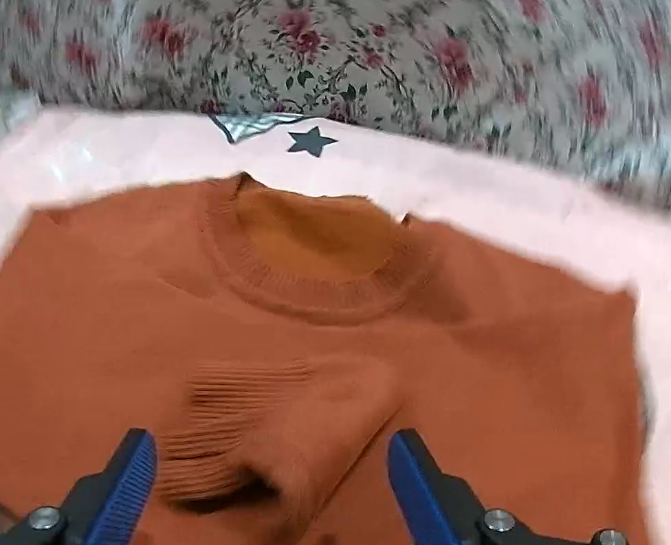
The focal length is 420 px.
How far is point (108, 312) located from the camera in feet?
0.692

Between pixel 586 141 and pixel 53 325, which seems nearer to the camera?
pixel 53 325

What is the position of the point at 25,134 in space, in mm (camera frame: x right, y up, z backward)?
(-340, 174, -374)

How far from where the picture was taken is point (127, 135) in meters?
0.366

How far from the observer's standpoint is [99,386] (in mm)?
178

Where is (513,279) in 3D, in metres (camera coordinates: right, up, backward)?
(0.109, -0.001, -0.247)

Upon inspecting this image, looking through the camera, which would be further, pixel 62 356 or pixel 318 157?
pixel 318 157

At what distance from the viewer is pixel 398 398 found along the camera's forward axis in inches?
7.50

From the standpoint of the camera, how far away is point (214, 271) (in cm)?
24.9

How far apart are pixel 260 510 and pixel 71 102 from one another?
510 millimetres

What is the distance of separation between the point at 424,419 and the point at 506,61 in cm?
29.9

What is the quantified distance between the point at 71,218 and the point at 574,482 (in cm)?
34.4

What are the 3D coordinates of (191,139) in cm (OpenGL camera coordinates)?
(-12.4, 12.2, -35.5)

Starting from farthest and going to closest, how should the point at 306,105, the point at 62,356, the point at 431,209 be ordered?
the point at 306,105 → the point at 431,209 → the point at 62,356

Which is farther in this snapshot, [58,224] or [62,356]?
[58,224]

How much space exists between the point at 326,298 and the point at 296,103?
0.229 meters

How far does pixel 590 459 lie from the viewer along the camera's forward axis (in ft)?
0.561

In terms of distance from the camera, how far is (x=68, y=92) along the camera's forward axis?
16.48 inches

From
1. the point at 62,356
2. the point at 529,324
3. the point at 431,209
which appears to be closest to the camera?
the point at 62,356

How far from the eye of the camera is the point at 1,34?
1.222 ft

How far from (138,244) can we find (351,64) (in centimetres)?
24.2

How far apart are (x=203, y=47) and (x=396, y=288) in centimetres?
30.2

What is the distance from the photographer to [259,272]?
0.831 ft
